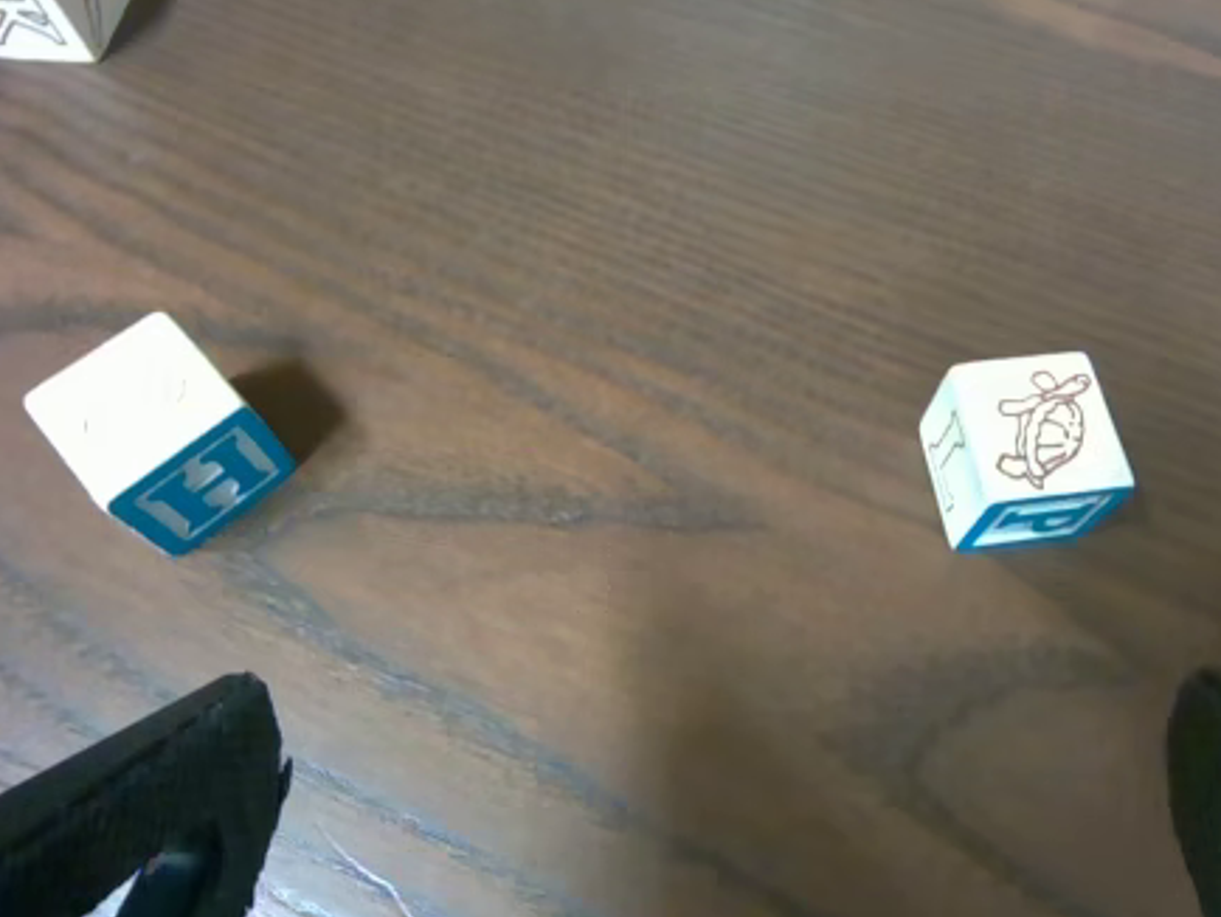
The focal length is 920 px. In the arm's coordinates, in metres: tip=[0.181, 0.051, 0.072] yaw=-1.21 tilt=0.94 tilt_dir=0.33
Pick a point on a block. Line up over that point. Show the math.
Block: pixel (175, 457)
Going straight down, the gripper lands at: (690, 823)
Gap right in the image ≈ -0.097 m
Gap up in the image ≈ 0.058 m
Image right, in the arm's axes = (cos(yaw), sin(yaw)) = (cos(-1.21), sin(-1.21)) = (0.353, -0.936)
Image up, in the arm's axes = (-sin(yaw), cos(yaw)) = (0.936, 0.353)
Move = gap right × image right + gap up × image up = -0.097 × (0.353, -0.936) + 0.058 × (0.936, 0.353) = (0.020, 0.111) m
Target = tip + move = (0.181, 0.051) + (0.020, 0.111) = (0.201, 0.162) m
Length of the move = √(0.020² + 0.111²) = 0.113 m
Lined up already (within 0.02 m)? 0.113 ≥ 0.02, so no
